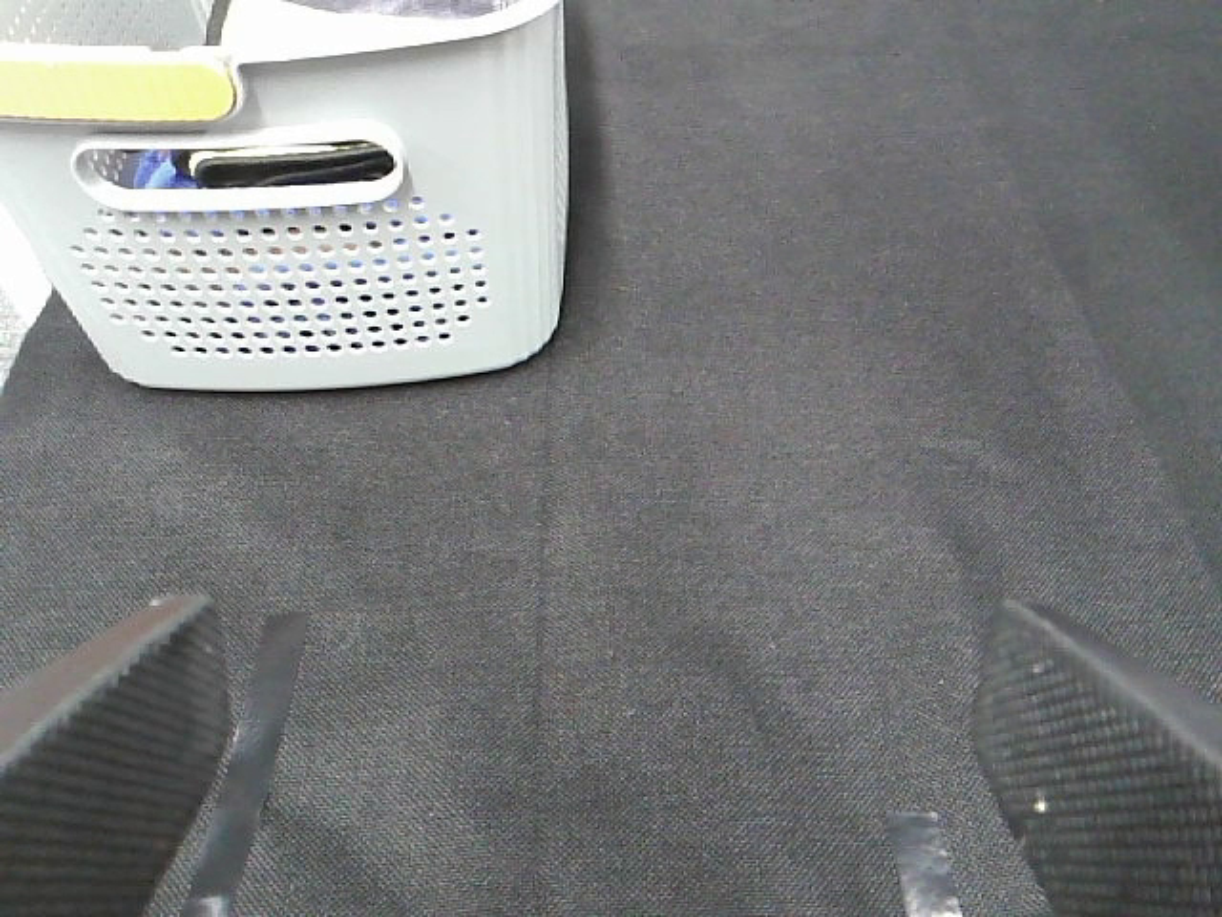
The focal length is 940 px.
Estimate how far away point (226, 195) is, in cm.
36.6
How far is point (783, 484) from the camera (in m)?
0.42
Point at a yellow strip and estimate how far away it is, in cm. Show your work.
Position in the image: (117, 86)
Opposite edges: (117, 121), (118, 60)
Apparent size = sqrt((118 - 117)^2 + (121 - 60)^2) = 61 px
Actual size ≈ 2.1 cm
Depth = focal length * actual size / apparent size = 940 * 2.1 / 61 = 32.4 cm
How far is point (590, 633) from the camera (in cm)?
37.8
